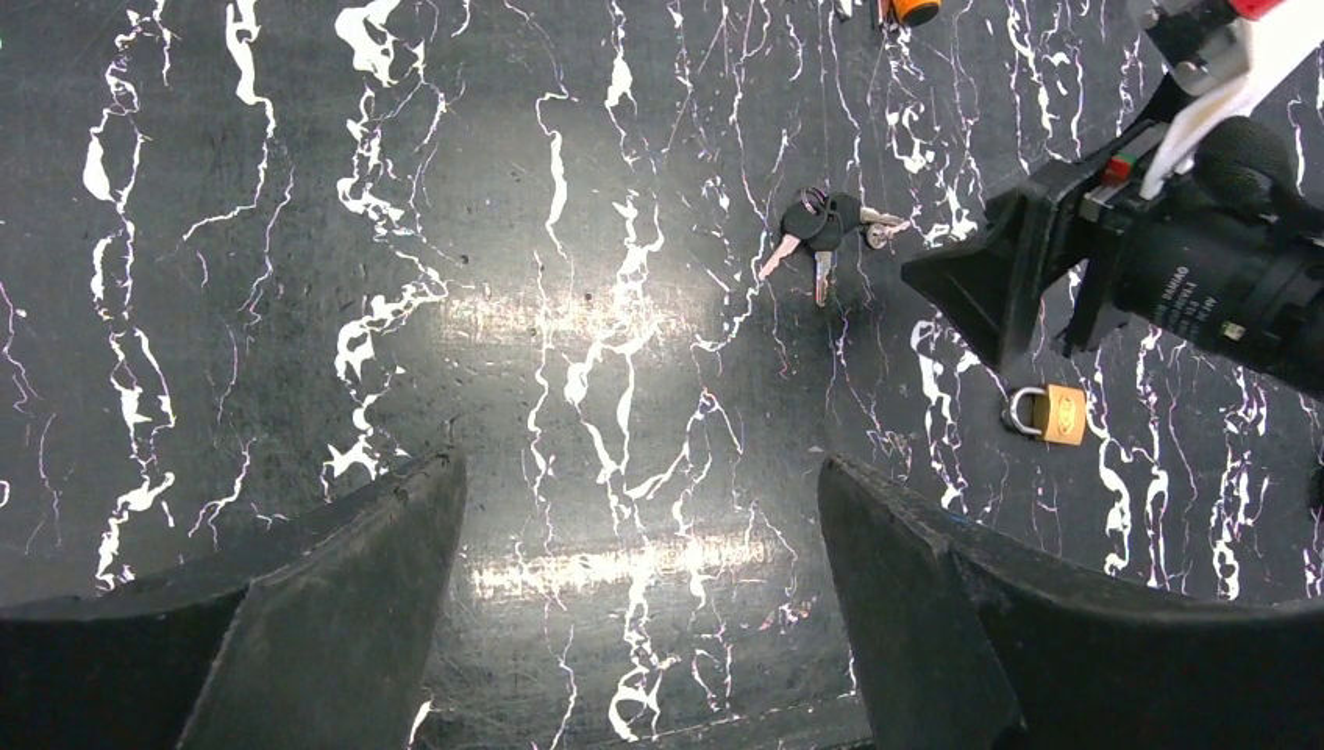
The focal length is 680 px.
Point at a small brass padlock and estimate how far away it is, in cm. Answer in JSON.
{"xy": [1059, 402], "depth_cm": 42.8}
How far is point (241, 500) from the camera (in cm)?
29.5
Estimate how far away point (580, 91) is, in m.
0.352
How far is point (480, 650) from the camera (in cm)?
32.3
